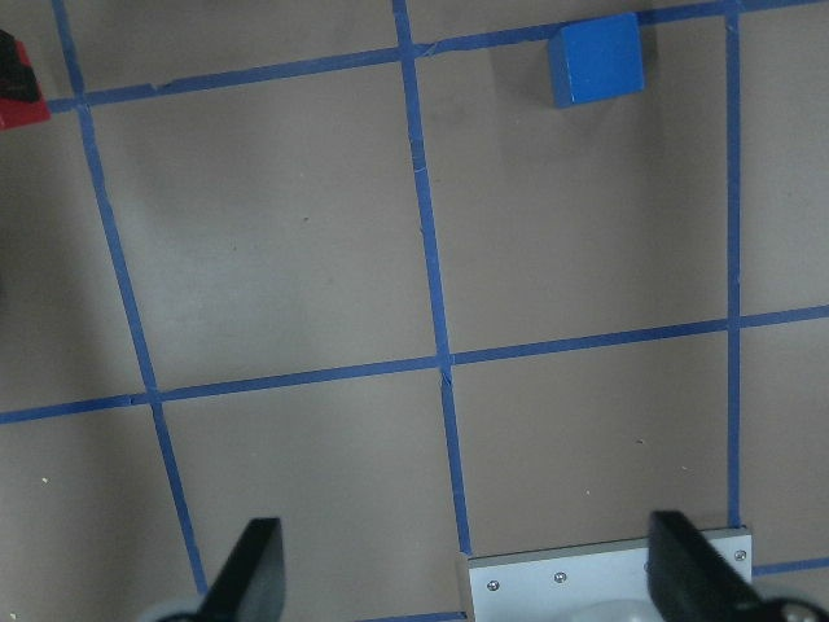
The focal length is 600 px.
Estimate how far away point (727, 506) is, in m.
0.53
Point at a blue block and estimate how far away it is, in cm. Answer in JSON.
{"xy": [597, 52], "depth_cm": 39.5}
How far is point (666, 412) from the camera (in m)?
0.51
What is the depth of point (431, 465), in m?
0.52
